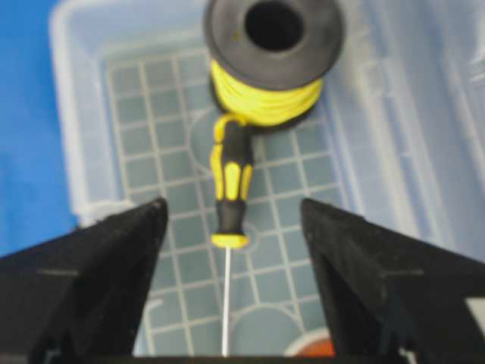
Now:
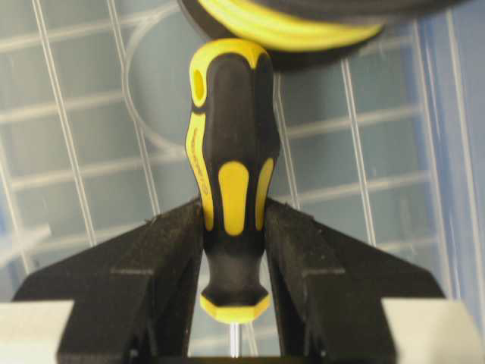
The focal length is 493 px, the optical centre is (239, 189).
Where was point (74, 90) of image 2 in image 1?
[163, 145]
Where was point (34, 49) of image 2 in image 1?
[146, 127]
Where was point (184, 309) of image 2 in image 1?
on the gripper
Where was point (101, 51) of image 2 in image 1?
[177, 128]
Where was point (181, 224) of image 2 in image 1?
on the gripper
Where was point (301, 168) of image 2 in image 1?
[274, 182]
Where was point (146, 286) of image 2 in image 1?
on the gripper
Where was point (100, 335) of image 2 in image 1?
on the gripper
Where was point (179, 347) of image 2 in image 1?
on the gripper
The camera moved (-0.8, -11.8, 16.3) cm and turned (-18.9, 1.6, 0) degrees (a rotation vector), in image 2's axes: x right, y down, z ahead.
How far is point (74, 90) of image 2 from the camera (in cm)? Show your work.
Match in image 1: (163, 145)
Lens distortion: small
Without the rotation = (163, 145) rotated by (18.9, -1.6, 0) degrees = (141, -31)
Disparity in y = -31 - 90 = -121 px
Pixels from centre = -31 - 189 = -220 px
Depth = (focal length · move down - pixels from centre · move ahead) / disparity = (493 · (-11.8) - (-220) · 16.3) / (-121) = (-5817.4 - (-3586)) / (-121) = -2231.4 / (-121) = 18.4 cm
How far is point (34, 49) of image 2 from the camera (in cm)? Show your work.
Match in image 1: (146, 127)
Lens distortion: small
Without the rotation = (146, 127) rotated by (18.9, -1.6, 0) degrees = (121, -53)
Disparity in y = -53 - 49 = -102 px
Pixels from centre = -53 - 189 = -242 px
Depth = (focal length · move down - pixels from centre · move ahead) / disparity = (493 · (-11.8) - (-242) · 16.3) / (-102) = (-5817.4 - (-3944.6)) / (-102) = -1872.8 / (-102) = 18.4 cm
